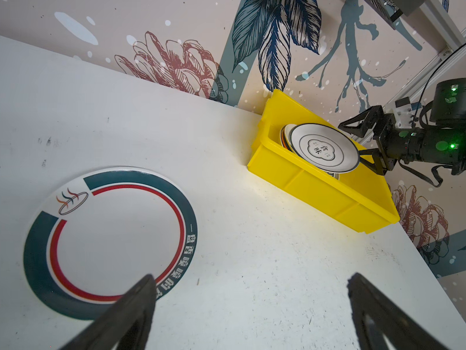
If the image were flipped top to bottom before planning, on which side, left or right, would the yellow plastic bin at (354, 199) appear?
right
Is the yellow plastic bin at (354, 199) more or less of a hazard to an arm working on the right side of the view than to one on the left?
more
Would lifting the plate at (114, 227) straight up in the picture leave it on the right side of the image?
no
